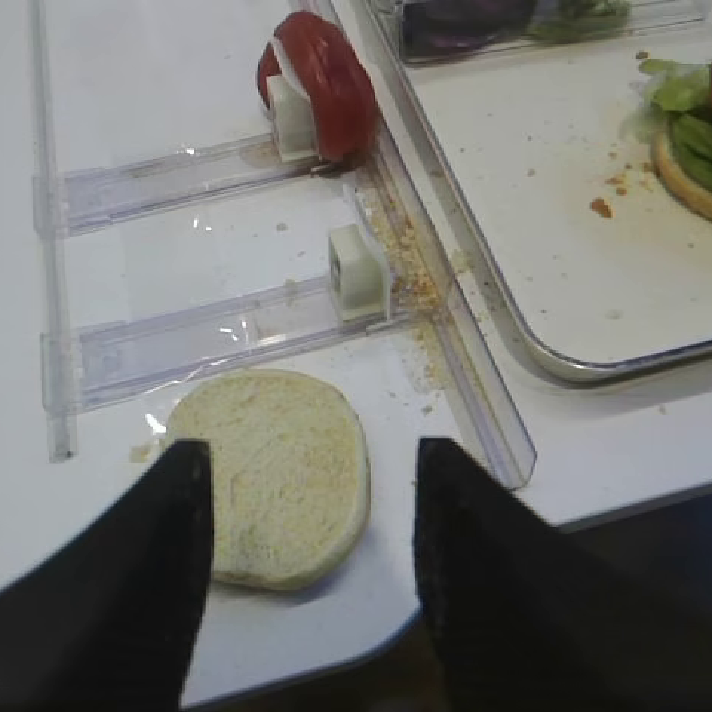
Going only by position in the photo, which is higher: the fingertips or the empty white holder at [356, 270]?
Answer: the empty white holder at [356, 270]
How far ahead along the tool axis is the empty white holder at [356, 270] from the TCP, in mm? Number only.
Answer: 181
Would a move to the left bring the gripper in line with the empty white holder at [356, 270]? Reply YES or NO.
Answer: NO
